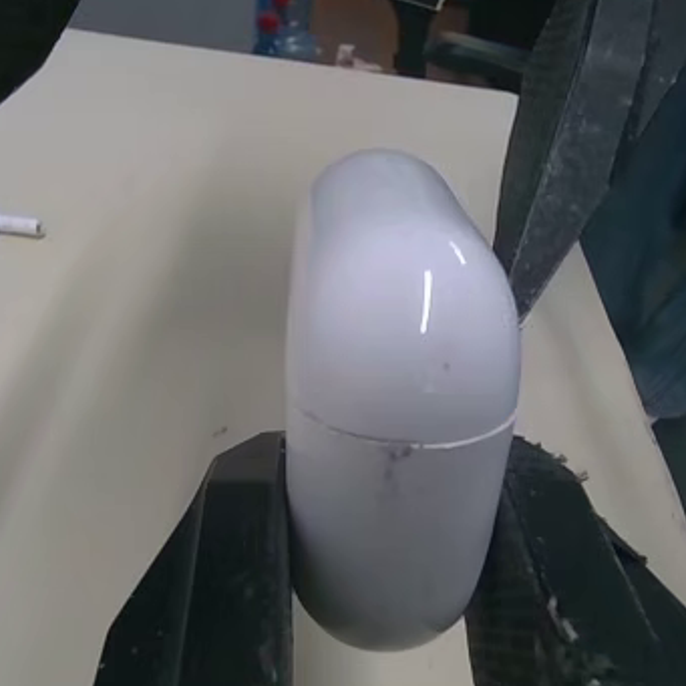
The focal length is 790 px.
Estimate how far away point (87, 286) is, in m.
0.267
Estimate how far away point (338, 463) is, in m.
0.067
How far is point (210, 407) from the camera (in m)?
0.223
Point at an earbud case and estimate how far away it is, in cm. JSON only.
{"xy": [403, 433], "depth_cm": 6.3}
